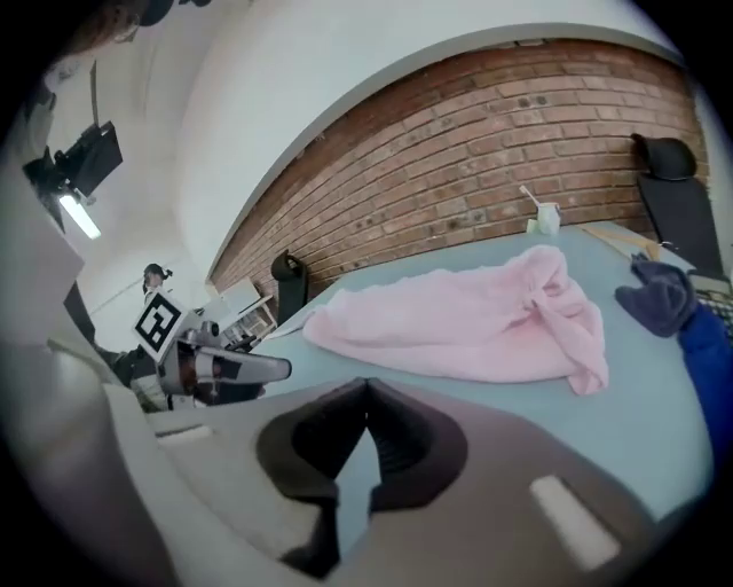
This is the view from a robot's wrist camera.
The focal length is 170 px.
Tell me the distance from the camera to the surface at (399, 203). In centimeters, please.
65.3 centimetres

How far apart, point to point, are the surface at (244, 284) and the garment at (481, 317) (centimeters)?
182.0 centimetres

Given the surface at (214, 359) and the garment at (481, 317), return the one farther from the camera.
the garment at (481, 317)

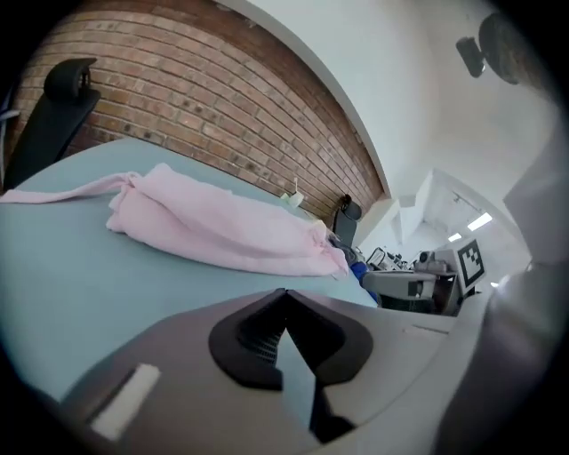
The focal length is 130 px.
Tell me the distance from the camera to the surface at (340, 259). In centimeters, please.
35.8 centimetres

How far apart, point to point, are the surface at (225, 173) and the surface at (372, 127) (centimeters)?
92.7 centimetres

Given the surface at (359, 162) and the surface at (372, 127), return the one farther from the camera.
the surface at (359, 162)

